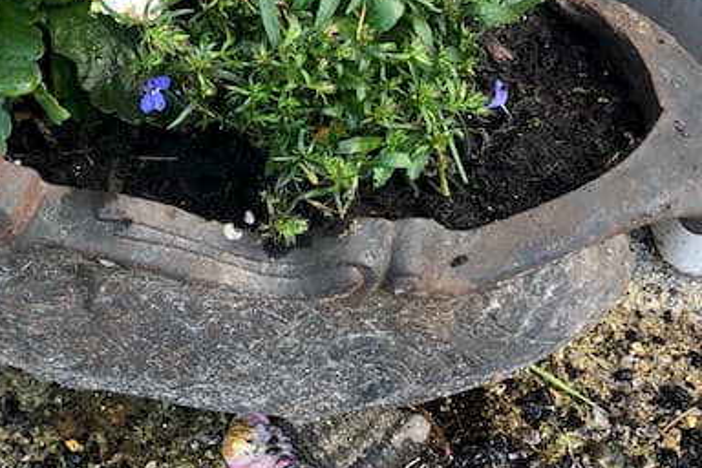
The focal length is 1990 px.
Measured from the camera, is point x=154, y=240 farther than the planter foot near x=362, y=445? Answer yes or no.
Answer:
no
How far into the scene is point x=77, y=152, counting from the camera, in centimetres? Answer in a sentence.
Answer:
Along the camera's viewing axis, point x=77, y=152 is 74.5 centimetres out.
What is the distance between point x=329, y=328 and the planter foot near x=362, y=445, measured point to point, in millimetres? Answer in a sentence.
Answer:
From point x=329, y=328 to the planter foot near x=362, y=445 it is 125 millimetres.
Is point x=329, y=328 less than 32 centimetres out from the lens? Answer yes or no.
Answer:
no
